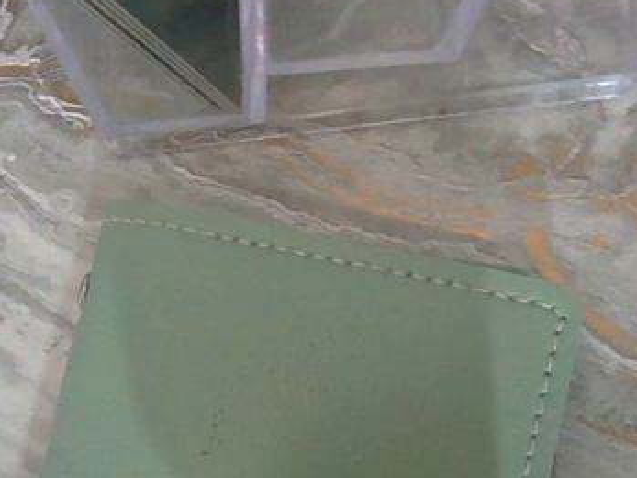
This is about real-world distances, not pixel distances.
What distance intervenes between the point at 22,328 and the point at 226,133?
0.054 m

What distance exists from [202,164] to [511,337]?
64 mm

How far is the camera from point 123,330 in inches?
4.67

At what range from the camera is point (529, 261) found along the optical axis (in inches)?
4.42

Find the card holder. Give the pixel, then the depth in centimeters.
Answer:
(303,396), 10.7 centimeters

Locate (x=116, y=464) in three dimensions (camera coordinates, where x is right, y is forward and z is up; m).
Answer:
(-0.032, 0.112, -0.036)

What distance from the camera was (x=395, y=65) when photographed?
127 millimetres

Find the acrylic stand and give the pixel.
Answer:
(469, 10)

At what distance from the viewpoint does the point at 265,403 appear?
0.109m

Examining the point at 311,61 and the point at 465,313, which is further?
the point at 311,61

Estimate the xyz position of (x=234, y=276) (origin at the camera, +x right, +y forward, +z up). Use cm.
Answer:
(-1.4, 11.7, -0.6)

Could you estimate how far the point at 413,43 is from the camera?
12.7cm

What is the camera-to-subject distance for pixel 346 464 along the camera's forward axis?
0.339 feet

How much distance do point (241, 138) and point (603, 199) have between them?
0.206ft

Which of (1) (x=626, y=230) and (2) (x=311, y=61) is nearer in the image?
(1) (x=626, y=230)

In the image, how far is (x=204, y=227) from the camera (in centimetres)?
12.1

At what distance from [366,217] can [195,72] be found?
0.044 metres

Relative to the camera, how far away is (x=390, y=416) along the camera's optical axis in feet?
0.341
